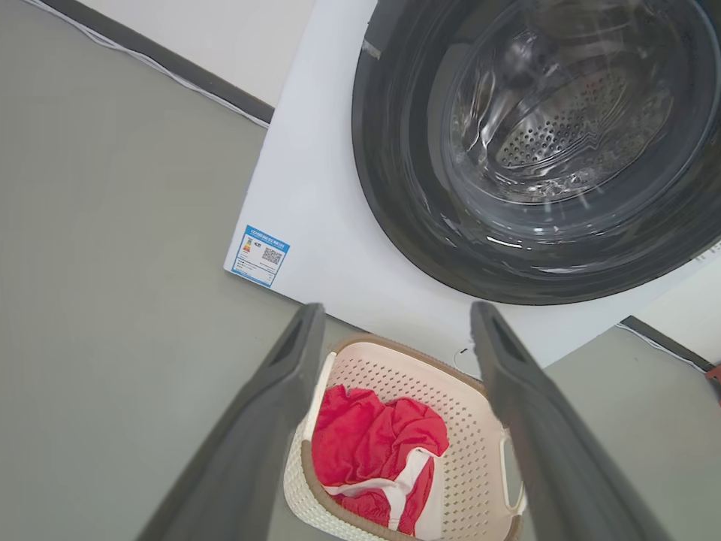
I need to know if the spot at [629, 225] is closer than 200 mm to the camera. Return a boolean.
false

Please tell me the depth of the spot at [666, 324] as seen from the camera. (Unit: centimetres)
~124.4 cm

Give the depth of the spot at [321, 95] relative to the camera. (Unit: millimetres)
~411 mm

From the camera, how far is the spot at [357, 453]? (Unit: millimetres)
~512 mm

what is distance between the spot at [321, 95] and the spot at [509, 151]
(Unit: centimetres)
~24.4 cm

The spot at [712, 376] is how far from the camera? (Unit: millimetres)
~1282 mm

